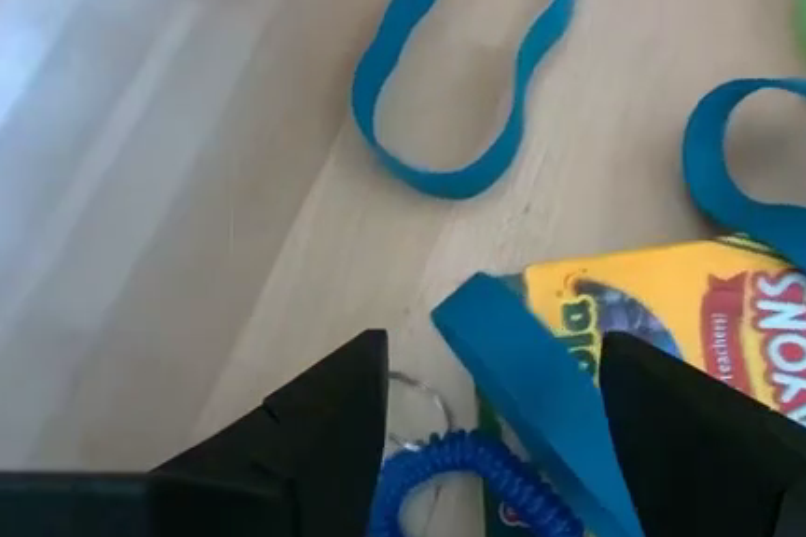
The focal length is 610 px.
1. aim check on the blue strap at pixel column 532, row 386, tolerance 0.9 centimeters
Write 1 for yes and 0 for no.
0
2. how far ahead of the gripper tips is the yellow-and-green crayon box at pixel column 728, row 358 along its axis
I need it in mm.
about 25 millimeters
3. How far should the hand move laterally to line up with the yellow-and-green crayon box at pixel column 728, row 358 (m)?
right by 0.057 meters
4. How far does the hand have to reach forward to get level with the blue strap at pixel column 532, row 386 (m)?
about 0.018 meters
